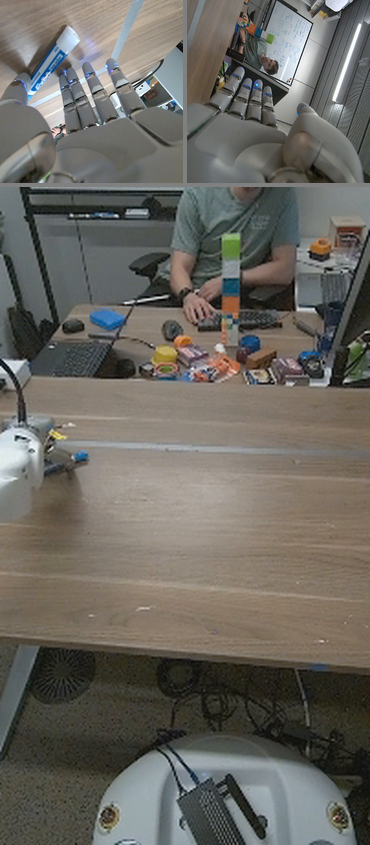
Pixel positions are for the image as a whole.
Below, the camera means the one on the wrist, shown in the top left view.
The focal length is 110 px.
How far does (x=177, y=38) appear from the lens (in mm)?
337

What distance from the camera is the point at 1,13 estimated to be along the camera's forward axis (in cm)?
7.0

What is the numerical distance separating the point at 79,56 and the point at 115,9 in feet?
0.21

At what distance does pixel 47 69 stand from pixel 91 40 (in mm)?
69

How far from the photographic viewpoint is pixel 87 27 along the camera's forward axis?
134mm

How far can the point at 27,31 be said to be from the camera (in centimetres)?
9.2

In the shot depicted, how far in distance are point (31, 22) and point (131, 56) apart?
8.99 inches

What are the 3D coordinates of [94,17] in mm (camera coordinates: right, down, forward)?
(2, -73, 129)

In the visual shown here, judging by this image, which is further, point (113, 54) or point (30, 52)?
point (113, 54)

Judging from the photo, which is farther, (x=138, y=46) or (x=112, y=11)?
(x=138, y=46)

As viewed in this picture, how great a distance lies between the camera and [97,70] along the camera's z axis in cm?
23.8

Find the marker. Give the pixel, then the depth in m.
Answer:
[52,58], 0.120 m

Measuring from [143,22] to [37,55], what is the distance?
16.3 centimetres

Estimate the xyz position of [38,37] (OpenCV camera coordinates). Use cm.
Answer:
(-5.2, -4.9, 10.3)

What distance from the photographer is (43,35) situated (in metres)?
0.10

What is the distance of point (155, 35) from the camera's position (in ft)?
0.84

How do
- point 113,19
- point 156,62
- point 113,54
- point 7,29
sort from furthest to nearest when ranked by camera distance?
point 156,62 > point 113,54 > point 113,19 > point 7,29

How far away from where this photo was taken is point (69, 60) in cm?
16.1
